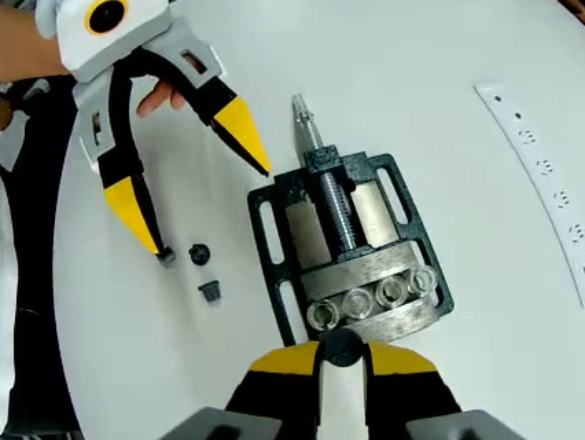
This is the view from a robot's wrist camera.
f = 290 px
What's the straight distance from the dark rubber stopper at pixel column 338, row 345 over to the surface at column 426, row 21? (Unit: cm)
Just about 45.2 cm.
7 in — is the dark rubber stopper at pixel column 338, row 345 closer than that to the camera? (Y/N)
Y
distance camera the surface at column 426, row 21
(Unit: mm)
Approximately 332 mm.
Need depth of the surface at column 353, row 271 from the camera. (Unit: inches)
Approximately 7.3 in.
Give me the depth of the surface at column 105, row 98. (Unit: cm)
Depth: 15.4 cm.
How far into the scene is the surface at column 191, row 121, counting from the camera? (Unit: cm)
It's 30.9 cm away.
